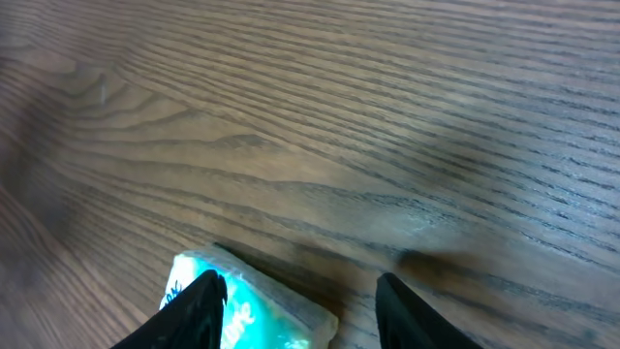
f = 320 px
Input: which is nearer, the surface at column 72, row 317 or the pack at column 246, row 315
Output: the pack at column 246, row 315
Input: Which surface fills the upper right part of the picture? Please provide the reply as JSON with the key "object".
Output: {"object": "brown wood-grain surface"}
Input: Distance of the surface at column 133, row 300 from the lens? (in millimetres)
Output: 183 millimetres
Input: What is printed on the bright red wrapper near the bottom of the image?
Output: The wrapper is turquoise, with whitish markings.
Input: how far away is the pack at column 246, row 315 from the surface at column 309, row 95
(in millimetres)
Output: 96 millimetres
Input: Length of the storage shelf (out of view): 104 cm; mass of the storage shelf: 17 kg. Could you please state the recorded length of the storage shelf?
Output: The recorded length of the storage shelf is 104 cm.
Input: Range to the surface at column 544, row 52? (in millimetres)
Output: 107 millimetres
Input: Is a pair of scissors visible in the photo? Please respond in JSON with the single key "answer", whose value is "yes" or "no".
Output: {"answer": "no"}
